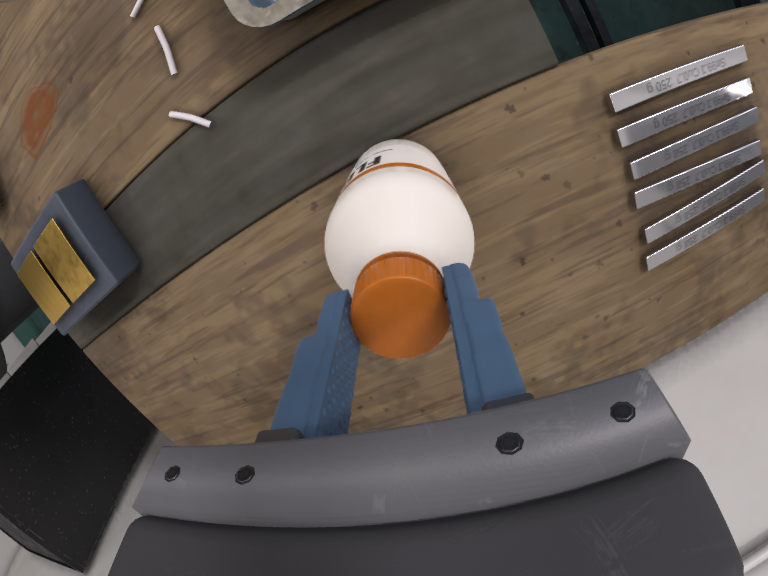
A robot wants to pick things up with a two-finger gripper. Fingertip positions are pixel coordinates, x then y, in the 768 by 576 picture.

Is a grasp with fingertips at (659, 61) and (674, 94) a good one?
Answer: Yes

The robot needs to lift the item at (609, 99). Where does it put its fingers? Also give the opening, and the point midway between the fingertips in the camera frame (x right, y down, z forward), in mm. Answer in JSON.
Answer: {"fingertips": [[669, 59], [681, 91]], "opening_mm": 33, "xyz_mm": [271, -197, 241]}

